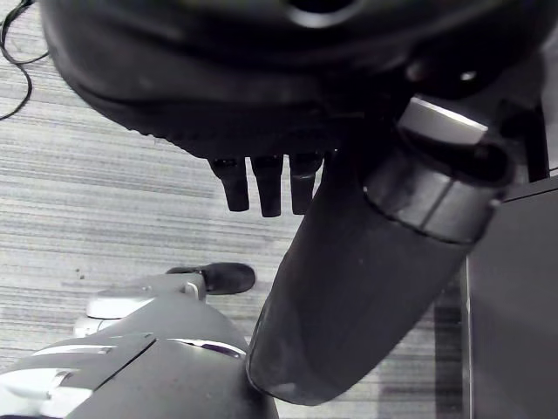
The direct distance between the surface at [6, 63] and the surface at [380, 384] works out to 108.1 centimeters.
From the viewpoint of this photo, the surface at [481, 359] is 35.3 centimeters away.
Taking depth into account, the surface at [227, 76] and the surface at [343, 371] are 7.4 centimeters apart.
In camera coordinates, the surface at [6, 63] has a depth of 53.7 centimeters.
The range from the camera to the surface at [478, 187] is 4.4 centimeters.
Comparing the surface at [343, 371] with the surface at [227, 76], the nearer to the camera is the surface at [227, 76].
Seen from the camera, of the surface at [29, 250] and the surface at [380, 384] the further one is the surface at [380, 384].
